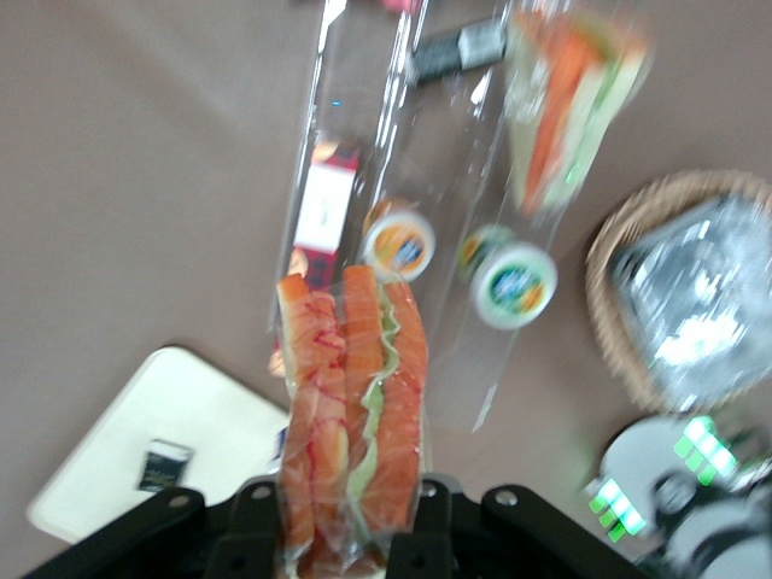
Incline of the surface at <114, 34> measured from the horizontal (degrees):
0
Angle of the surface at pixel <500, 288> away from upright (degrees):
84
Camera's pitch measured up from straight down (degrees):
22
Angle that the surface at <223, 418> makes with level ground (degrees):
0
